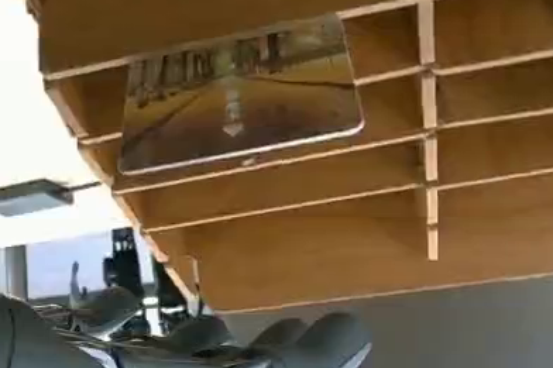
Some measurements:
Let me check the distance from the picture card @ x=237, y=92 to the box @ x=480, y=217. about 148 millimeters
I'd like the real length of the picture card, please. about 53 millimeters
Which one's further back, the box or the picture card? the box
